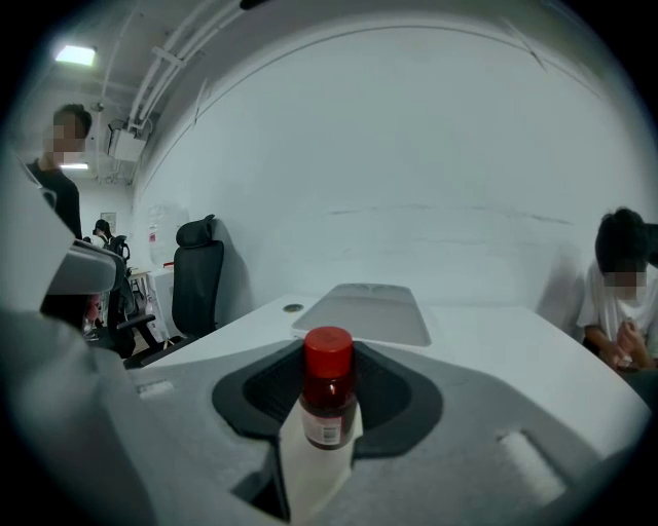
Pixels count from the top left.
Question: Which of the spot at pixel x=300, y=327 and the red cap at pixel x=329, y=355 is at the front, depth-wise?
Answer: red cap at pixel x=329, y=355

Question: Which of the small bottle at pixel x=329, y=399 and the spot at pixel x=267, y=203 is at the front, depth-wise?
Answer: small bottle at pixel x=329, y=399

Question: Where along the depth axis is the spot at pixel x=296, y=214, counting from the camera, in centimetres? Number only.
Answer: 57.9

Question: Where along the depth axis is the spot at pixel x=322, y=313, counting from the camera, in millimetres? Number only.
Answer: 274

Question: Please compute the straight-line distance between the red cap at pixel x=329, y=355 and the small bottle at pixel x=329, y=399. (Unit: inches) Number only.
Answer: 1.7

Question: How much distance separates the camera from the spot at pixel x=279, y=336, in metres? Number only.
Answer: 0.346

